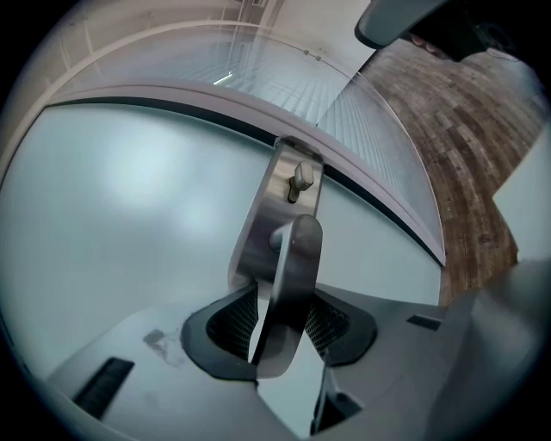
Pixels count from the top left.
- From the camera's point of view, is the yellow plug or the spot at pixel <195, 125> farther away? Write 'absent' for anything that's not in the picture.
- absent
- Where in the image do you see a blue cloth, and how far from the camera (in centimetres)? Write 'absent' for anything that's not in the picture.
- absent
